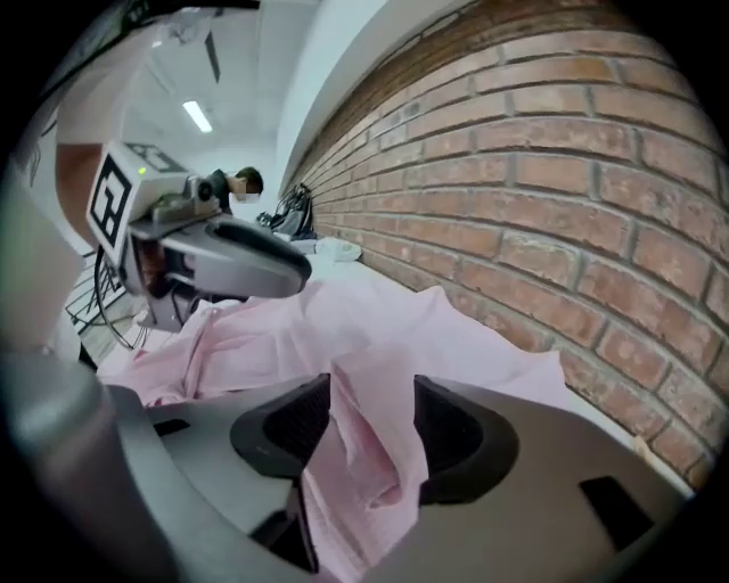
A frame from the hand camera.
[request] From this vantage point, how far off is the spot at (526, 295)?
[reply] Depth: 7.8 in.
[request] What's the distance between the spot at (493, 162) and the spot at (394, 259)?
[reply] It comes to 12.2 in.
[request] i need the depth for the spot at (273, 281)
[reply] 4.3 in or so.
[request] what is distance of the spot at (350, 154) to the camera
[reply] About 21.9 in.
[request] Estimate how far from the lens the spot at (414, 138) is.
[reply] 12.0 in, roughly.
